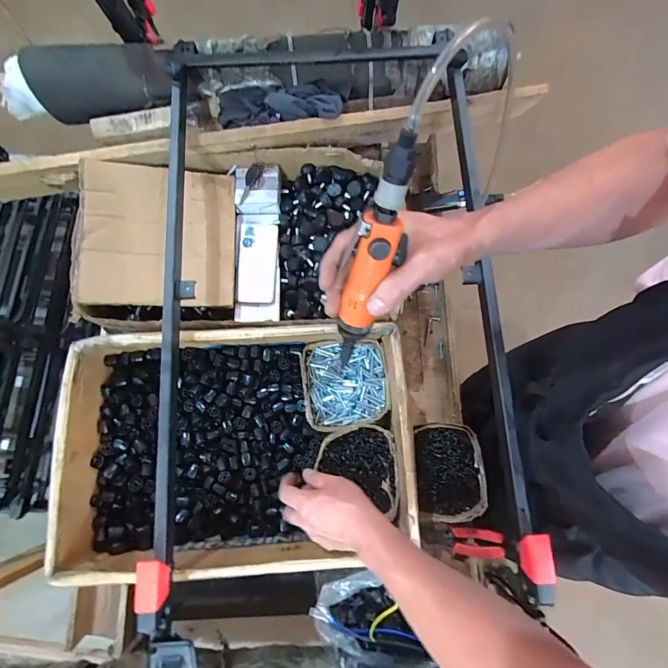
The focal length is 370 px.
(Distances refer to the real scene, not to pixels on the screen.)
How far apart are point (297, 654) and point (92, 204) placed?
0.80 metres

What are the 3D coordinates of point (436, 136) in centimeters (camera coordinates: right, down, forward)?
(23.0, -44.1, 83.3)

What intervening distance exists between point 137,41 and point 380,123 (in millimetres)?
498

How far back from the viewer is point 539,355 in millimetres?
612

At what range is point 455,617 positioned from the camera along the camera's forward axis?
1.145 ft

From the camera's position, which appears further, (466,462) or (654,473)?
(466,462)

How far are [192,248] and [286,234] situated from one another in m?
0.18

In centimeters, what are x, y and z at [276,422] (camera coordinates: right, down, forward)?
(-10.9, 16.7, 70.5)

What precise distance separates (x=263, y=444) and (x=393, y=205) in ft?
1.65

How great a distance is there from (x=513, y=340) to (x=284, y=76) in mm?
1194

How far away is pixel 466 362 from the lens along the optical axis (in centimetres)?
138.7

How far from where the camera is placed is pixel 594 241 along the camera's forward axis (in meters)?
0.40

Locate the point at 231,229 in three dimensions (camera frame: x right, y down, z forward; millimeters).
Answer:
(-195, -198, 706)

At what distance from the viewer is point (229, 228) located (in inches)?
27.73

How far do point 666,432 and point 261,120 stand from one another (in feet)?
2.41

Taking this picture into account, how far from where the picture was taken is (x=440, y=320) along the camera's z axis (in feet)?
2.67

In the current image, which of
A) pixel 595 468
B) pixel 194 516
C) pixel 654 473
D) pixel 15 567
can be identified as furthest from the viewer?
pixel 15 567

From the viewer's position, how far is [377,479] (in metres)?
0.65

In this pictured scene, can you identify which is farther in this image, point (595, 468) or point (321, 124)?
point (321, 124)

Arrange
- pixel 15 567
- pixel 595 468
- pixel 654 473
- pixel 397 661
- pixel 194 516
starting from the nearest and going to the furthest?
pixel 654 473 < pixel 595 468 < pixel 397 661 < pixel 194 516 < pixel 15 567

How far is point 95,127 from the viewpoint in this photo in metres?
0.74

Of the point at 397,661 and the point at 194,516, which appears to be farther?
the point at 194,516

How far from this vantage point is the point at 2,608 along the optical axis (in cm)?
79.9
